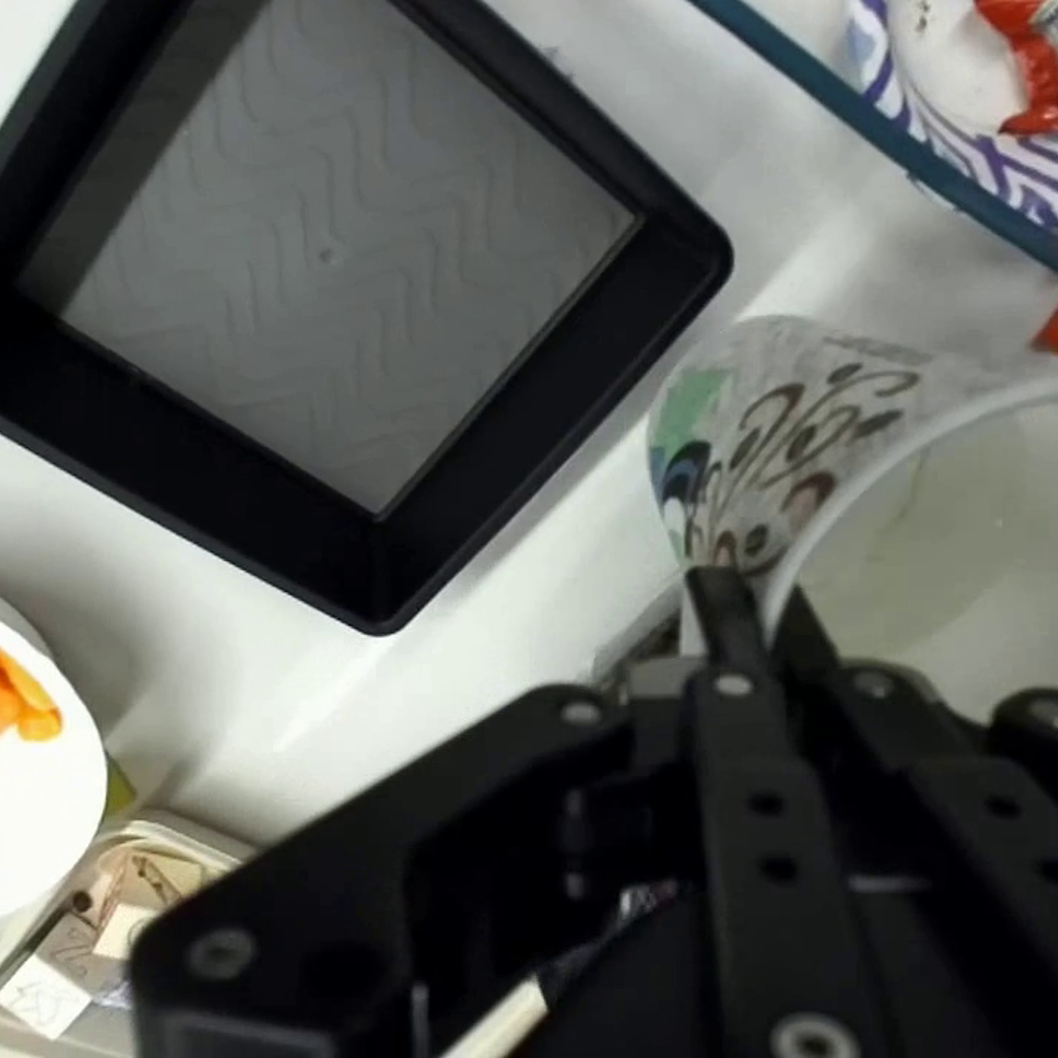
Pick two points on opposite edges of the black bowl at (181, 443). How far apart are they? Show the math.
True size ≈ 17.1 cm
Edges: (27, 93), (595, 427)
Size in the image = √((595 − 27)² + (427 − 93)²) = 659 px
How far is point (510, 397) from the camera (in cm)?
36.1
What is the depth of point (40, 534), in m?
0.375
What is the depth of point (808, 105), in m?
0.343
